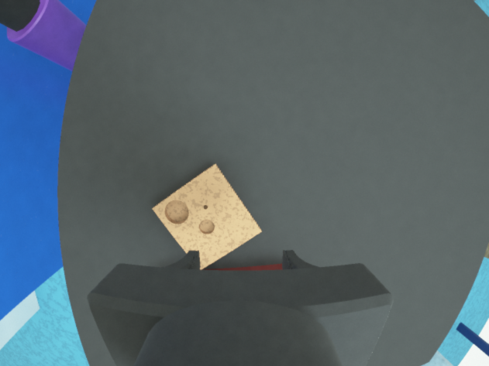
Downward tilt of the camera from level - 80°
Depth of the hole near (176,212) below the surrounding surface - 1 cm
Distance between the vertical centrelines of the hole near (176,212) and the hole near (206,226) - 3 cm
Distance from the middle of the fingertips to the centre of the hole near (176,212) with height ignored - 6 cm
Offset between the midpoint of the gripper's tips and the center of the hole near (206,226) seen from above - 3 cm
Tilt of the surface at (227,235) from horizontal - 0°
